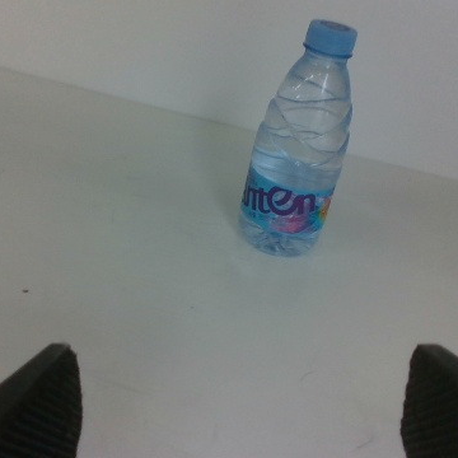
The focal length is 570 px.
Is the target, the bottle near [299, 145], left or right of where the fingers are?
It's right for the bottle near [299, 145].
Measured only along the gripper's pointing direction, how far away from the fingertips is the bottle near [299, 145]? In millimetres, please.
Roughly 277 millimetres ahead of the tips.
